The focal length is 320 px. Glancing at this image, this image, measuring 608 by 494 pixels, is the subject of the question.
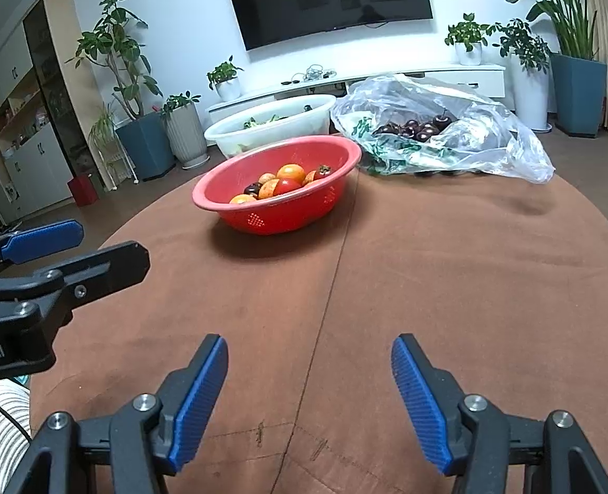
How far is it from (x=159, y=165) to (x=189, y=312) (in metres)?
2.52

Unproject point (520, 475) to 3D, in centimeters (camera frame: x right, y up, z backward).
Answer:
(10.6, -11.1, -10.0)

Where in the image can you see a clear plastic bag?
(491,140)

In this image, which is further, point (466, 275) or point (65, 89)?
point (65, 89)

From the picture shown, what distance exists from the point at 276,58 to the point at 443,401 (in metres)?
2.45

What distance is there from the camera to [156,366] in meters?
0.22

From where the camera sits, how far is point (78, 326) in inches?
11.34

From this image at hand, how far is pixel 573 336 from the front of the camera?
151 mm

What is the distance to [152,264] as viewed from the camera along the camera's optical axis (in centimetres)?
35.6

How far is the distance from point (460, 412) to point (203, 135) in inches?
103.11

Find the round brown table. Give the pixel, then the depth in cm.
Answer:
(465,292), 21.3 cm

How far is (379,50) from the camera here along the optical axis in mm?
1888

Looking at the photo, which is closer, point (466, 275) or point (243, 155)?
point (466, 275)

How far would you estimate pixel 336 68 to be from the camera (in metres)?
2.04

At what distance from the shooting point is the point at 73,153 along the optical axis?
2584 mm

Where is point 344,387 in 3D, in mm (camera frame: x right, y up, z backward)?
(24, -83, -177)

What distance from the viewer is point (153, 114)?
2.21 m

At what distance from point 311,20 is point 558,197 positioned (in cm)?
217.7

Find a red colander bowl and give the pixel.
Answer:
[224, 203]

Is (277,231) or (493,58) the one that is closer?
(277,231)
